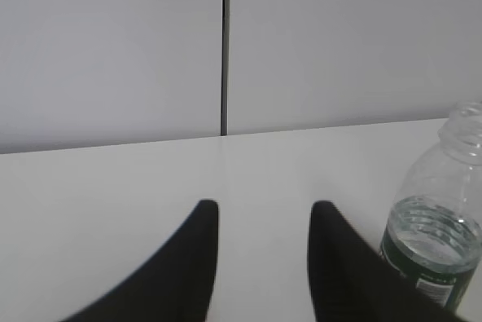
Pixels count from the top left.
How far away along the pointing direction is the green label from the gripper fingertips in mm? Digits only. 90
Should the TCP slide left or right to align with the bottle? right
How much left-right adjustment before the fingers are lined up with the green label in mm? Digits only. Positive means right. 109
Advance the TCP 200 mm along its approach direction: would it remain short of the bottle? No
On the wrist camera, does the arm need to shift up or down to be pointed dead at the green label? down
